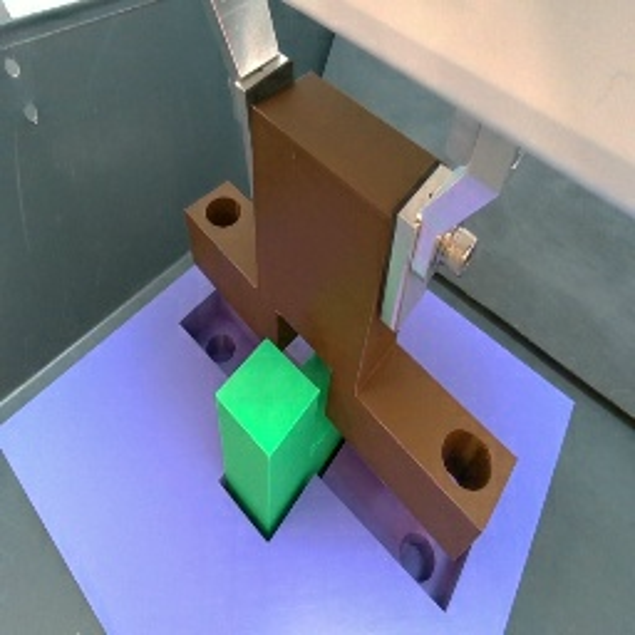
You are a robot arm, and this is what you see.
Along the camera's viewing axis, the spot at <167, 125> is 301 millimetres out.
Along the camera's viewing axis, the spot at <350, 202> is 113 millimetres out.
Along the camera's viewing axis, the spot at <388, 179> is 114 millimetres out.
Along the camera's viewing axis, the spot at <534, 487> is 204 millimetres out.
Along the camera's viewing axis, the spot at <187, 408> is 209 millimetres out.
